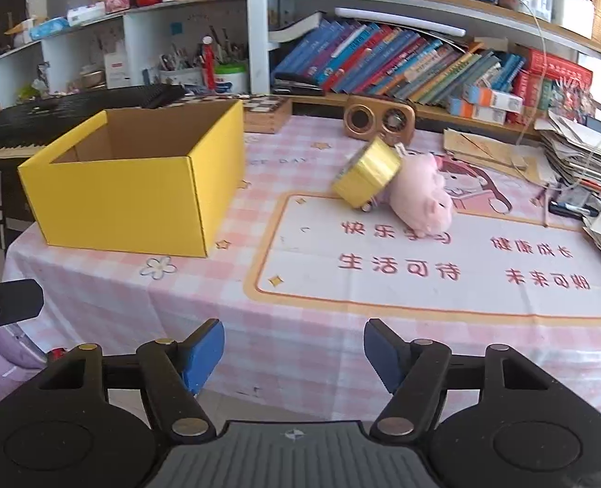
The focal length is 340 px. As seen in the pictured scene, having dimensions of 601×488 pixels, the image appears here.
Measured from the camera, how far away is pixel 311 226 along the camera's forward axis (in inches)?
16.58

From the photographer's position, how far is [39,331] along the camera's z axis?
0.462m

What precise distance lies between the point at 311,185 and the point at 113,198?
27.7 centimetres

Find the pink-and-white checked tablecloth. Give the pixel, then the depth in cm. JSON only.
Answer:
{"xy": [305, 333], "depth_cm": 31.1}

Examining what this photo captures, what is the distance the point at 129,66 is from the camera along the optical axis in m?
0.845

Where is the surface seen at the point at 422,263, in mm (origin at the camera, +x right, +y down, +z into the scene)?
(134, 22, 369)

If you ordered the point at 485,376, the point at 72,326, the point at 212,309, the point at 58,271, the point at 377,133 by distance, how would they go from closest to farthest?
the point at 485,376
the point at 212,309
the point at 58,271
the point at 72,326
the point at 377,133

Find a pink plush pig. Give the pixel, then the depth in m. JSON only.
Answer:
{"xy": [422, 202], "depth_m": 0.385}

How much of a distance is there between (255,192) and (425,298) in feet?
0.901

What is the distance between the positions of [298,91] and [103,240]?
23.98 inches

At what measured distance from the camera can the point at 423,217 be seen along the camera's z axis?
38.5cm

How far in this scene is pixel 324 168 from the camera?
549mm

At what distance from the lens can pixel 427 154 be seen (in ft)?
1.350

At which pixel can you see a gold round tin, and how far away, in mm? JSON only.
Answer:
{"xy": [367, 174], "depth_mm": 395}

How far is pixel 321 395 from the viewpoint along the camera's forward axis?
1.221 ft

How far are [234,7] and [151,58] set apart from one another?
306 mm

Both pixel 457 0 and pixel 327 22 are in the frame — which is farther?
pixel 327 22

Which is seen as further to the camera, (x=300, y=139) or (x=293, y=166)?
(x=300, y=139)

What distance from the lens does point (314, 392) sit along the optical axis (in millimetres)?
371

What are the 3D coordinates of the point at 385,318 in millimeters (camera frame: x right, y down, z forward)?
(77, 68, 307)
